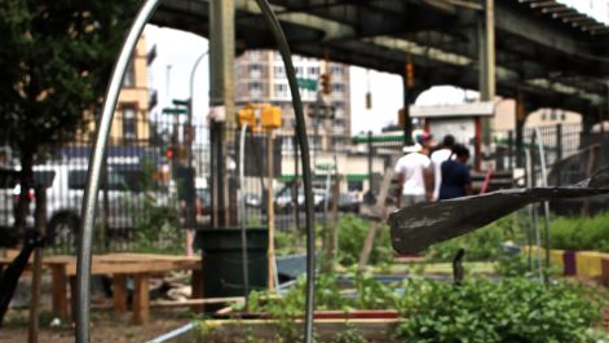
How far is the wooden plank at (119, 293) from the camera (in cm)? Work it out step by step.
Opposite edges: (119, 274), (121, 312)
Real size ≈ 36.7 cm
Size in the image = √((121 − 119)² + (312 − 274)²) = 38 px
Focal length ≈ 970 px
Distance = focal length × real size / size in the image = 970 × 36.7 / 38 = 936.8 cm
